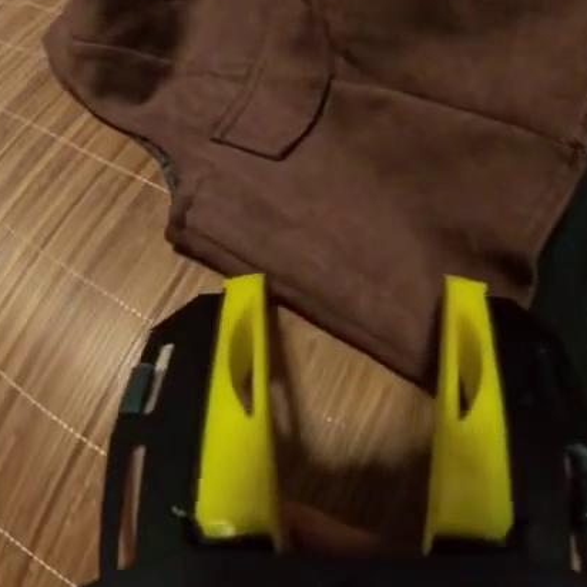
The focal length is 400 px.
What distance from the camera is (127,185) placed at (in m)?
0.215

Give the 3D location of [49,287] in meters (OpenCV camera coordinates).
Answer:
(-0.130, -0.003, 0.194)

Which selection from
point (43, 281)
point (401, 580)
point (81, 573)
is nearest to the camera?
point (401, 580)

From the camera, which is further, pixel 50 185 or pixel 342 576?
pixel 50 185

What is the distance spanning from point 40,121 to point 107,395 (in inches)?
7.57

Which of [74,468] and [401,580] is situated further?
[74,468]

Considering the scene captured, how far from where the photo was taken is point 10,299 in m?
0.190

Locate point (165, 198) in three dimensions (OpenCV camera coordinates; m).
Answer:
(-0.071, -0.051, 0.213)

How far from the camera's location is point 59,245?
0.662ft

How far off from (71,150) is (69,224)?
55mm

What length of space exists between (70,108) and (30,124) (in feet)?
0.102

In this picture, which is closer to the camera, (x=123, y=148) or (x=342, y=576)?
(x=342, y=576)

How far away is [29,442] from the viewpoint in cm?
16.7

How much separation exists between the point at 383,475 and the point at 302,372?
0.203 ft

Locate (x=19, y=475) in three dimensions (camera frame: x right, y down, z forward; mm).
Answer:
(-136, 87, 161)

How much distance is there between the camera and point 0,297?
190mm

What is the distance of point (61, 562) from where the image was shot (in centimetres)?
15.0

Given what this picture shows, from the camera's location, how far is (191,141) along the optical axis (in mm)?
220

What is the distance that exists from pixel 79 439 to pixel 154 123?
0.179m

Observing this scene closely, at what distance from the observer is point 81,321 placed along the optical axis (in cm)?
18.8

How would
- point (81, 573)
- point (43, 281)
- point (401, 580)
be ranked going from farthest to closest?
point (43, 281)
point (81, 573)
point (401, 580)

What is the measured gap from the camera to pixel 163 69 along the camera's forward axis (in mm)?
234

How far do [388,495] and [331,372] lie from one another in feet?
0.211
